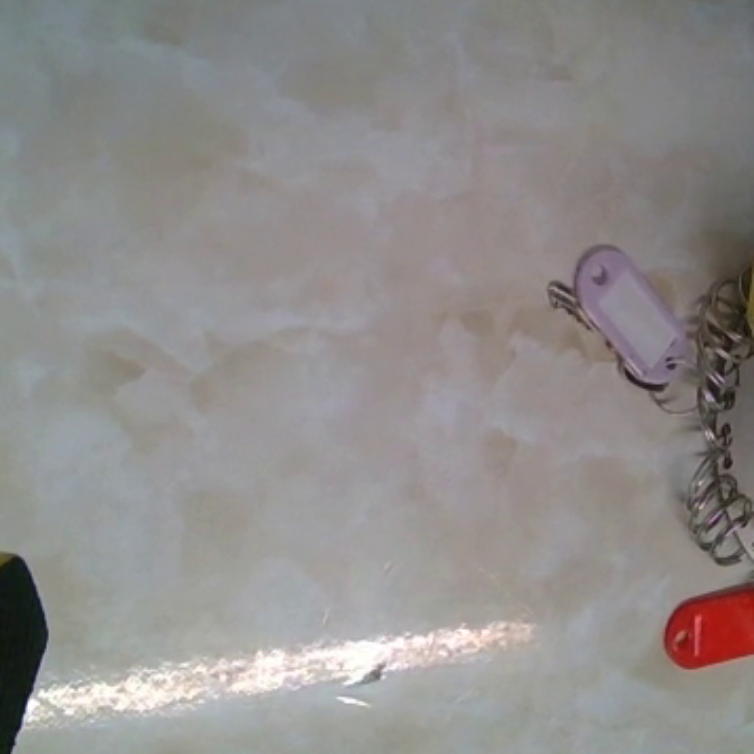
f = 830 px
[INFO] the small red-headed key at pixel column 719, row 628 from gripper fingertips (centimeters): 22.0
